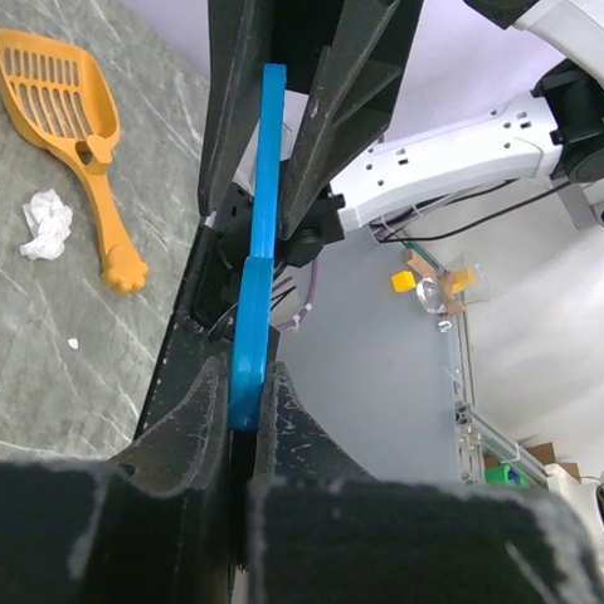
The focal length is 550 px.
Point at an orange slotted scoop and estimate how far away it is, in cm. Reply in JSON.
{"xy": [55, 95], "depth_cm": 50.0}
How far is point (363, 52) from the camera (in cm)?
16.7
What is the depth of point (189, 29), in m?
0.69
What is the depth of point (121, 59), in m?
0.59
